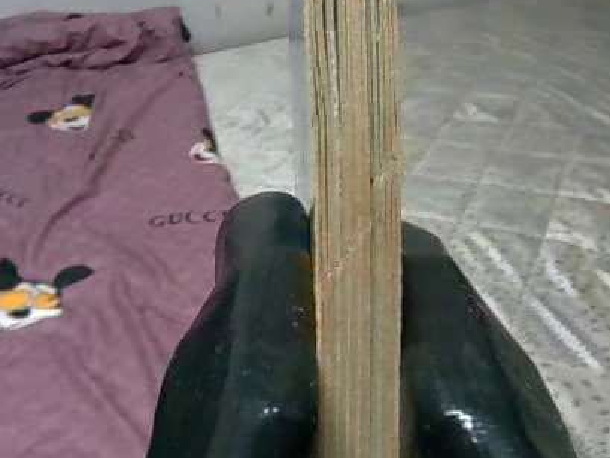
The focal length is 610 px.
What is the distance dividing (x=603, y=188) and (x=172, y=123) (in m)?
0.647

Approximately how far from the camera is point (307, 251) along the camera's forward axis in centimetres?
7.5

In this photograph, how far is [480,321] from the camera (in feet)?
0.222

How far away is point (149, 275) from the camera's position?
70.1 centimetres

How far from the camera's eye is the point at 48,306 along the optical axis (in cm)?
67.8

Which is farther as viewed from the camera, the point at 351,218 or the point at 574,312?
the point at 574,312

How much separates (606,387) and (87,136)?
80.9 cm

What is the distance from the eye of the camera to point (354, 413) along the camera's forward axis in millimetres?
64

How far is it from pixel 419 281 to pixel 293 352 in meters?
0.020

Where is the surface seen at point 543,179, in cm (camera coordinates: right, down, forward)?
(31.8, -6.7, 81.5)

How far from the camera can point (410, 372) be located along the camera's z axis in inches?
2.49

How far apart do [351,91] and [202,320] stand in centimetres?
3.1

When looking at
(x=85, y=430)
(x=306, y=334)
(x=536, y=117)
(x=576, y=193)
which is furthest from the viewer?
(x=536, y=117)

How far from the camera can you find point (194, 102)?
105.6 cm

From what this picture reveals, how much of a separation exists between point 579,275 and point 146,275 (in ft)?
1.581

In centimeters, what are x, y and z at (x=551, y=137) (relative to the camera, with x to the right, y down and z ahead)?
(36.6, -13.6, 90.5)

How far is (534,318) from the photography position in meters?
0.623

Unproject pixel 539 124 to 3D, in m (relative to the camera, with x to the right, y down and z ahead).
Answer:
(0.363, -0.163, 0.943)

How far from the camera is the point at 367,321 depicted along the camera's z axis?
64mm

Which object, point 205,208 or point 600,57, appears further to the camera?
point 600,57

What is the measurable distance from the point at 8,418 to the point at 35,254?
0.816 feet

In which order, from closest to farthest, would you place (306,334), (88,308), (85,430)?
(306,334), (85,430), (88,308)

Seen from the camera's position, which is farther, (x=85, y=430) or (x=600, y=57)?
(x=600, y=57)
